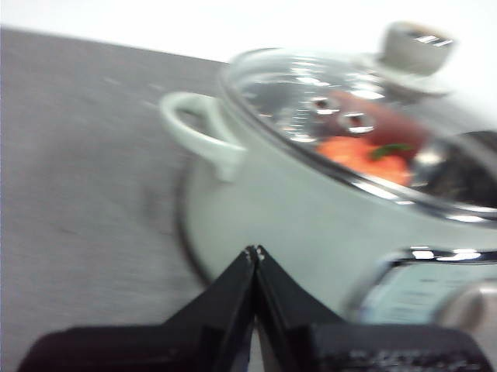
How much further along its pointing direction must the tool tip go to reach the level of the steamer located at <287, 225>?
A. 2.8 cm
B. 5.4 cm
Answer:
B
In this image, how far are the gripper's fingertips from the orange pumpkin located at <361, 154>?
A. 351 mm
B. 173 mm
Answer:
B
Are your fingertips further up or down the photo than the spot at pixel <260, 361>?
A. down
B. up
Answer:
B
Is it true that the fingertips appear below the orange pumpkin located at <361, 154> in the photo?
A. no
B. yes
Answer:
B
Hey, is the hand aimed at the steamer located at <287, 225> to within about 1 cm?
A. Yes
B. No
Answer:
B
